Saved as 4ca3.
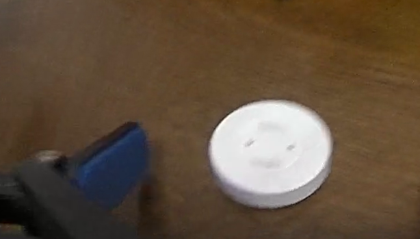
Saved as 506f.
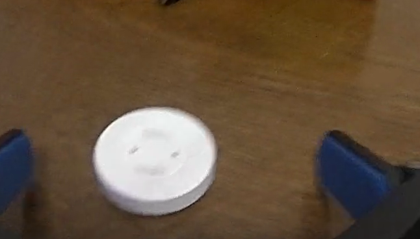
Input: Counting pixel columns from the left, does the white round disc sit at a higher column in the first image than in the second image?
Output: yes
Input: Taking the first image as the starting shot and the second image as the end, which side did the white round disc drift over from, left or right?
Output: right
